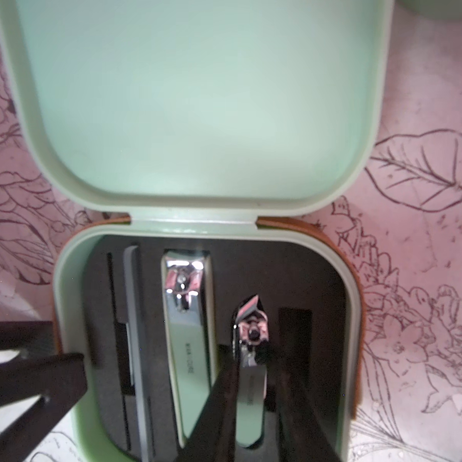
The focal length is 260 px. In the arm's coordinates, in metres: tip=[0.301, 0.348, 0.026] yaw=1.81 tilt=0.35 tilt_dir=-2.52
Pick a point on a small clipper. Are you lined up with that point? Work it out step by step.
Small clipper: pixel (253, 343)
Spot straight below the gripper: (257, 373)
Offset right in the picture ≈ -0.001 m
Offset up in the picture ≈ 0.012 m
Picture right, in the arm's axes = (cos(yaw), sin(yaw)) = (cos(1.81), sin(1.81)) = (-0.237, 0.972)
Picture up, in the arm's axes = (-sin(yaw), cos(yaw)) = (-0.972, -0.237)
Move = offset right · picture right + offset up · picture up = -0.001 · (-0.237, 0.972) + 0.012 · (-0.972, -0.237) = (-0.011, -0.004) m
New position = tip + move = (0.301, 0.348) + (-0.011, -0.004) = (0.290, 0.344) m
Distance to move = √((-0.011)² + (-0.004)²) = 0.012 m
Lined up (within 0.02 m)? 0.012 < 0.02, so yes
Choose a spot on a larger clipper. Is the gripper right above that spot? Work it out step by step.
Larger clipper: pixel (186, 332)
Spot straight below the gripper: (257, 373)
Offset right in the picture ≈ -0.025 m
Offset up in the picture ≈ 0.015 m
Picture right, in the arm's axes = (cos(yaw), sin(yaw)) = (cos(1.81), sin(1.81)) = (-0.237, 0.972)
Picture up, in the arm's axes = (-sin(yaw), cos(yaw)) = (-0.972, -0.237)
Move = offset right · picture right + offset up · picture up = -0.025 · (-0.237, 0.972) + 0.015 · (-0.972, -0.237) = (-0.009, -0.028) m
New position = tip + move = (0.301, 0.348) + (-0.009, -0.028) = (0.292, 0.320) m
Distance to move = √((-0.009)² + (-0.028)²) = 0.029 m
Lined up (within 0.02 m)? 0.029 ≥ 0.02, so no
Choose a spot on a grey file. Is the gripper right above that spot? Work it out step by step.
Grey file: pixel (132, 340)
Spot straight below the gripper: (257, 373)
Offset right in the picture ≈ -0.048 m
Offset up in the picture ≈ 0.009 m
Picture right, in the arm's axes = (cos(yaw), sin(yaw)) = (cos(1.81), sin(1.81)) = (-0.237, 0.972)
Picture up, in the arm's axes = (-sin(yaw), cos(yaw)) = (-0.972, -0.237)
Move = offset right · picture right + offset up · picture up = -0.048 · (-0.237, 0.972) + 0.009 · (-0.972, -0.237) = (0.003, -0.049) m
New position = tip + move = (0.301, 0.348) + (0.003, -0.049) = (0.304, 0.299) m
Distance to move = √(0.003² + (-0.049)²) = 0.049 m
Lined up (within 0.02 m)? 0.049 ≥ 0.02, so no
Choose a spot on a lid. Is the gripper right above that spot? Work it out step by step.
Lid: pixel (197, 100)
Spot straight below the gripper: (257, 373)
Offset right in the picture ≈ -0.018 m
Offset up in the picture ≈ 0.088 m
Picture right, in the arm's axes = (cos(yaw), sin(yaw)) = (cos(1.81), sin(1.81)) = (-0.237, 0.972)
Picture up, in the arm's axes = (-sin(yaw), cos(yaw)) = (-0.972, -0.237)
Move = offset right · picture right + offset up · picture up = -0.018 · (-0.237, 0.972) + 0.088 · (-0.972, -0.237) = (-0.081, -0.038) m
New position = tip + move = (0.301, 0.348) + (-0.081, -0.038) = (0.220, 0.310) m
Distance to move = √((-0.081)² + (-0.038)²) = 0.089 m
Lined up (within 0.02 m)? 0.089 ≥ 0.02, so no
